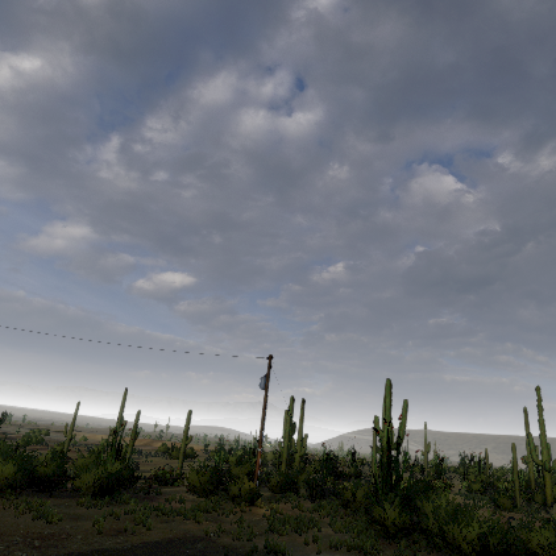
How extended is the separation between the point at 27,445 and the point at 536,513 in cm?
7526

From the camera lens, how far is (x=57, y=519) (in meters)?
16.2

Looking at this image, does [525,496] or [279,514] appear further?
[525,496]

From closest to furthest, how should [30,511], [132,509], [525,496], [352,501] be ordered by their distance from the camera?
[30,511] → [132,509] → [352,501] → [525,496]

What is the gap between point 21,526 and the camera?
1513cm

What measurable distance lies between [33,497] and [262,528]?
1007cm

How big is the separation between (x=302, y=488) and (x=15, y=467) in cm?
1588

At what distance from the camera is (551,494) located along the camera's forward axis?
32.5m

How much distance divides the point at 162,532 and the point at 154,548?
7.53 feet

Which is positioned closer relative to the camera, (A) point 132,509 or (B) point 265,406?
(A) point 132,509

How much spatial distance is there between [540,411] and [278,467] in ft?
111

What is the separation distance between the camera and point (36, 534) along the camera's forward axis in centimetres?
1444

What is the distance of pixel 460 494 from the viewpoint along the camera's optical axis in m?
40.6

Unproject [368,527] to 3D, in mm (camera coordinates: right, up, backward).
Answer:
(4303, -11667, -19369)

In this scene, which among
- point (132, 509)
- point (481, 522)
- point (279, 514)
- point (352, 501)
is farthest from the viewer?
point (352, 501)

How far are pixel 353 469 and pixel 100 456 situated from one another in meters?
31.0

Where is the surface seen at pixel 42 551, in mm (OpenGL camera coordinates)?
(-6459, -7726, -12580)

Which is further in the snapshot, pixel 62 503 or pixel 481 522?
pixel 62 503

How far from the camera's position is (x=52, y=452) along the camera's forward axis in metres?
37.4

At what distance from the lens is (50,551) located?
1261 centimetres

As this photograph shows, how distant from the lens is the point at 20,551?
40.6 feet

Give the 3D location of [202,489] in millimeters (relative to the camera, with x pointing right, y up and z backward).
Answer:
(-3834, -11390, -23061)

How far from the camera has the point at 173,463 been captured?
60.3 metres
